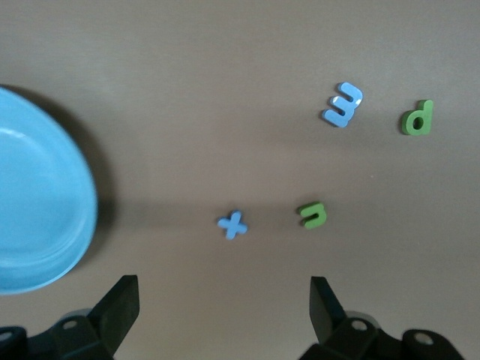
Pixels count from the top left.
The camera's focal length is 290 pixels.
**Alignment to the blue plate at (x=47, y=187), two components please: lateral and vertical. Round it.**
Move the gripper 0.18m to the left and 0.05m up.

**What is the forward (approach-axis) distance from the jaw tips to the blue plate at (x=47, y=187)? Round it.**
Around 0.11m forward.

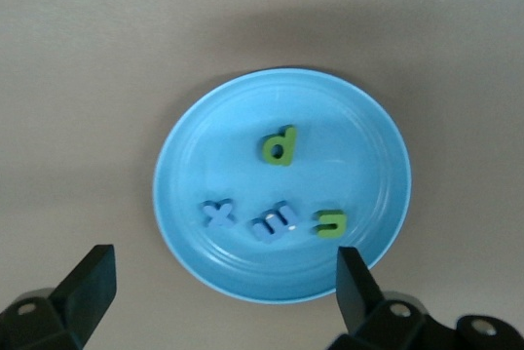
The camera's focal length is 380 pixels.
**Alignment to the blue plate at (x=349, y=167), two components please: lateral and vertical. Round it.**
Move the gripper 0.09m to the right and 0.01m up.

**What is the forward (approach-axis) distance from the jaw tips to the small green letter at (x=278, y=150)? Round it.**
Around 0.14m forward.

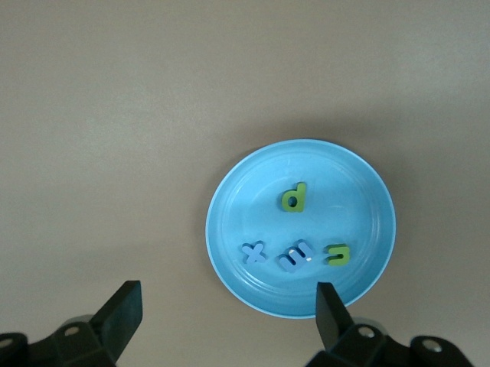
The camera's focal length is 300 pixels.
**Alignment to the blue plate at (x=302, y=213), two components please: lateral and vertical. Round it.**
Move the gripper 0.07m to the right and 0.02m up.

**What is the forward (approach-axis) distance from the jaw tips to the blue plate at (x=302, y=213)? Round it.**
Around 0.17m forward.

